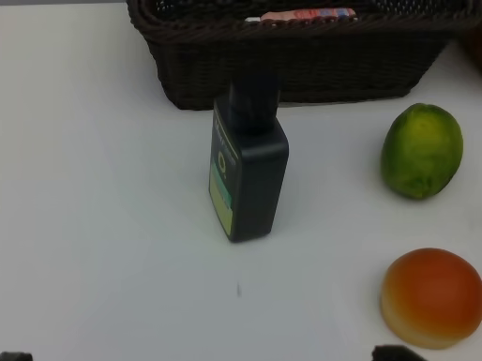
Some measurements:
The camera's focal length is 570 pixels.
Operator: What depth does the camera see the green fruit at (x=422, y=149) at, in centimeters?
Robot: Depth: 42.6 cm.
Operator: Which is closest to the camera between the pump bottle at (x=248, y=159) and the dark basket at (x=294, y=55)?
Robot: That's the pump bottle.
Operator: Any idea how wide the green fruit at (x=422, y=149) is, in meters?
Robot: That'd be about 0.057 m.
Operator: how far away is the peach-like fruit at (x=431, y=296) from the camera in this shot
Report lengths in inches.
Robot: That's 13.9 in.
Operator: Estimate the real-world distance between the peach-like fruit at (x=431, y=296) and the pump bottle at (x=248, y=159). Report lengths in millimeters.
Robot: About 141 mm apart.
